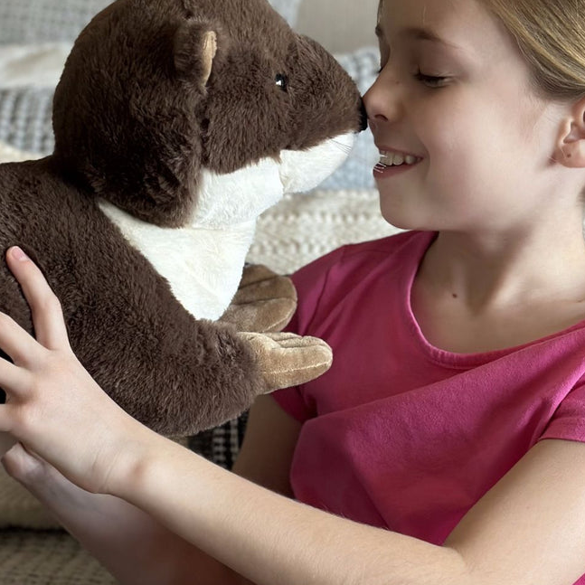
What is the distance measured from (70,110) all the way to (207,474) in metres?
0.26

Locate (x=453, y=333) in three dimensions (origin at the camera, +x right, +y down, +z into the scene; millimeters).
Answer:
(142, 36, 957)

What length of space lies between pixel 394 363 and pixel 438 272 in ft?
0.36

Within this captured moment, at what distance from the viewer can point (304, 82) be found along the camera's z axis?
72 centimetres

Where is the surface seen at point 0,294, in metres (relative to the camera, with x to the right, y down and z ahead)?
(-0.18, 0.00, 0.66)

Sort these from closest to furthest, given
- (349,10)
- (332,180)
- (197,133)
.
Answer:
(197,133) → (332,180) → (349,10)

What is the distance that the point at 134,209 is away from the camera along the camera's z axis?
0.69 meters

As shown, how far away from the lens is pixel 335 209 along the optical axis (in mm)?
1271

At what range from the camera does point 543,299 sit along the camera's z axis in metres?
0.94

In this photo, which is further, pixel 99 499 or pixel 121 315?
pixel 99 499

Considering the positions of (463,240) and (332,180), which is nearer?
(463,240)

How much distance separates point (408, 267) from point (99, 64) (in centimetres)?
42

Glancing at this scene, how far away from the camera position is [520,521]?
742mm

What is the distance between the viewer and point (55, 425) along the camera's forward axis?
68cm

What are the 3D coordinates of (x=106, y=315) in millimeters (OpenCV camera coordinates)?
(-116, 14, 678)

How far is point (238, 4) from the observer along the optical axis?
27.3 inches

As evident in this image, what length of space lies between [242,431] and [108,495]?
22 cm

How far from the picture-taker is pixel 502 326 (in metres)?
0.94

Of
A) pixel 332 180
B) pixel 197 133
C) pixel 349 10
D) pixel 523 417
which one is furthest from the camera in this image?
pixel 349 10

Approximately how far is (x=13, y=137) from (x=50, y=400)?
72cm

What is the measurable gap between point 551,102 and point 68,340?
44 centimetres

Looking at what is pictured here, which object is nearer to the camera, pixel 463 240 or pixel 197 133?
pixel 197 133

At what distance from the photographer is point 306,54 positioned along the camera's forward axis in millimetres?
732
